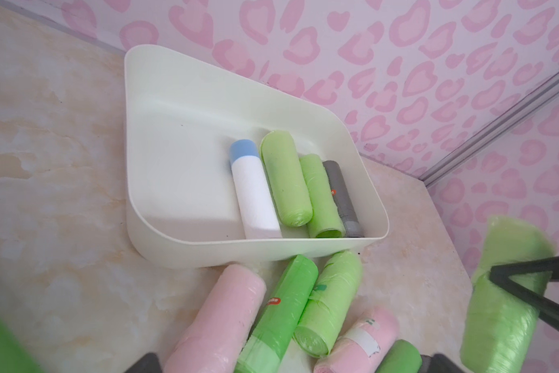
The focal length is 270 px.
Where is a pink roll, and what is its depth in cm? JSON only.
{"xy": [203, 359], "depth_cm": 22.4}
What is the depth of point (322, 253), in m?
0.38
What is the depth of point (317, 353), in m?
0.31
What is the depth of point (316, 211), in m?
0.40
